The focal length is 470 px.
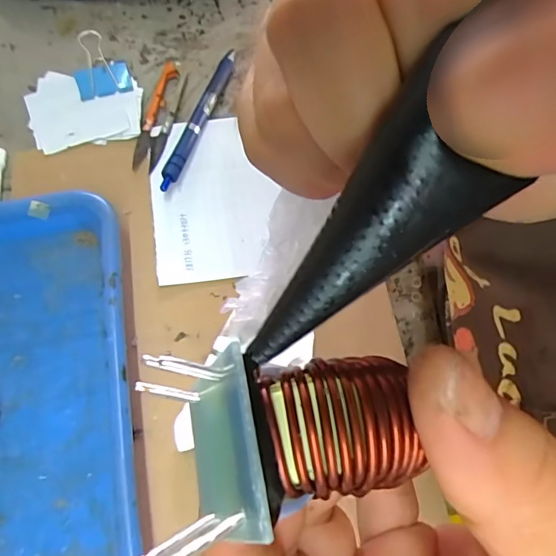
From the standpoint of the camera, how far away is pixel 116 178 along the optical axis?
1.114 feet

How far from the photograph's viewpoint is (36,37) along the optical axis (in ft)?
1.272

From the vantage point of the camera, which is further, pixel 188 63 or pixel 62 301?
pixel 188 63

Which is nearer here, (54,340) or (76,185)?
(54,340)

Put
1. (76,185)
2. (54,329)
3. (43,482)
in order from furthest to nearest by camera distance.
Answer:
(76,185) → (54,329) → (43,482)

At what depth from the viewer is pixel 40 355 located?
29.8cm

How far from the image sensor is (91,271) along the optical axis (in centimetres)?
31.4

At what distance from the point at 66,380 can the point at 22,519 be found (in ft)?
0.263

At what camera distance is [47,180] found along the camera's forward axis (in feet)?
1.116

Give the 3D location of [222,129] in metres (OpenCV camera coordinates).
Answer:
(-0.043, -0.114, 0.359)

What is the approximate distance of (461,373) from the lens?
72mm

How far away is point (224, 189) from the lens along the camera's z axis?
346 millimetres

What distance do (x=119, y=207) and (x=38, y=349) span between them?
11.1 centimetres

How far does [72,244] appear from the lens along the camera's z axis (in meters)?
0.321

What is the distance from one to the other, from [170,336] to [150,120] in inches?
6.62

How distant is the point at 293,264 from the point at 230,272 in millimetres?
191

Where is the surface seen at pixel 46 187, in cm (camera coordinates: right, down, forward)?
(-17.1, -6.7, 34.1)

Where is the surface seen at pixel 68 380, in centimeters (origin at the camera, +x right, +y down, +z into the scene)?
(-13.3, 6.5, 29.4)

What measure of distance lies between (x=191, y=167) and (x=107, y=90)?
95mm

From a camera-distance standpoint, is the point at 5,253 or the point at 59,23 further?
the point at 59,23

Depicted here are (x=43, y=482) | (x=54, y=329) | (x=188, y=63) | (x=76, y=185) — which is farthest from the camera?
(x=188, y=63)

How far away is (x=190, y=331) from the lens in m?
0.310

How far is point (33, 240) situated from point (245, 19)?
0.258 m
